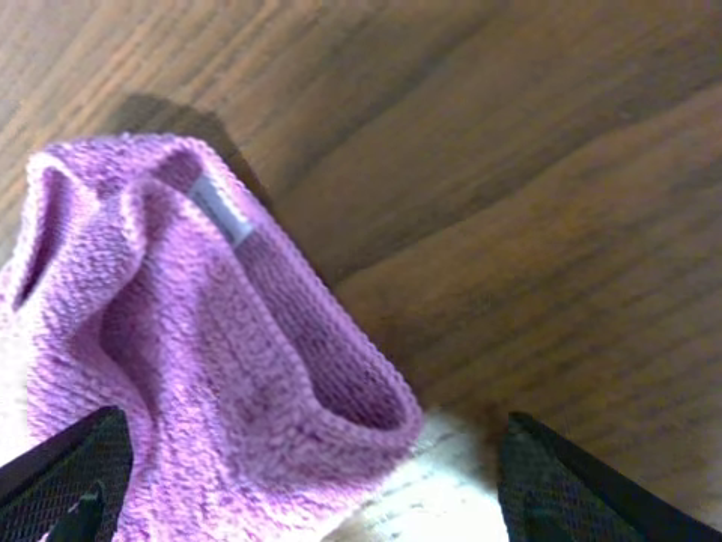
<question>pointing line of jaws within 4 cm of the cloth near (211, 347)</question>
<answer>Yes</answer>
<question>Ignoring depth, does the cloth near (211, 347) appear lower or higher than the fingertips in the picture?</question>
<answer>Higher</answer>
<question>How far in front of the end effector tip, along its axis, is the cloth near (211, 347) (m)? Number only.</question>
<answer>0.018</answer>
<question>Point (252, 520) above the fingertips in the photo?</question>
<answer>No</answer>
